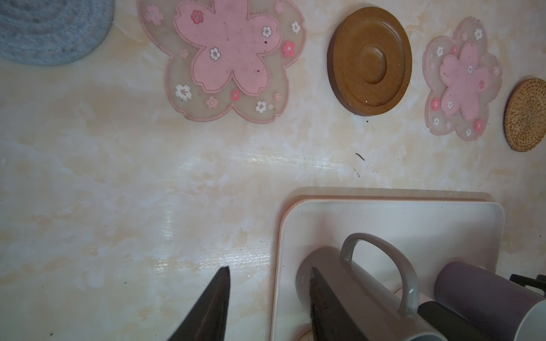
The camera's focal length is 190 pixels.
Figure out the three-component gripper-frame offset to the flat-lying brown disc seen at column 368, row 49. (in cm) right 11.4 centimetres, then up 10.3 centimetres, then forward 19.0 centimetres
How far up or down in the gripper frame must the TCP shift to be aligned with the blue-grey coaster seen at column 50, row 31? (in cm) up 10.9 centimetres
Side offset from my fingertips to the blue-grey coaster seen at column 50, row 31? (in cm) left 16.8 centimetres
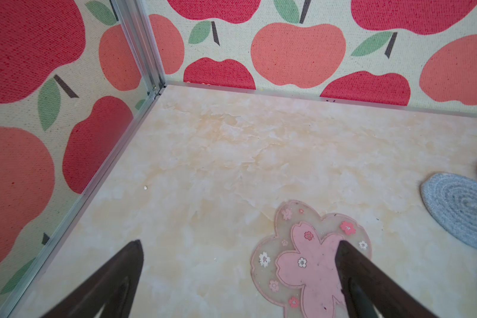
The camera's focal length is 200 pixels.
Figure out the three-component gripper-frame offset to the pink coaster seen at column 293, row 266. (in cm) right 6.5 centimetres, then down 14.9 centimetres, then forward 8.4 centimetres
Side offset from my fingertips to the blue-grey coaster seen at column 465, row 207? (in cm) right 31.4 centimetres
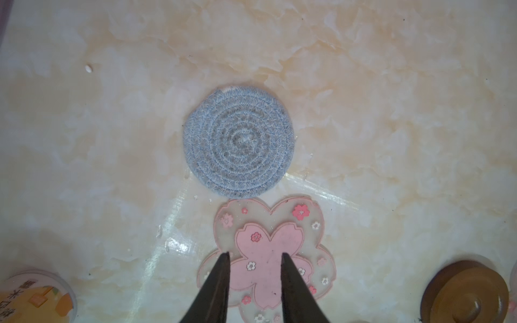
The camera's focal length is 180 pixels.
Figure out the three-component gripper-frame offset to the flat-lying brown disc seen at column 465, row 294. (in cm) right 25.6 centimetres, then down 14.8 centimetres, then forward 6.3 centimetres
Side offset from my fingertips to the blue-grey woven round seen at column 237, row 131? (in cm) left 1.7 centimetres
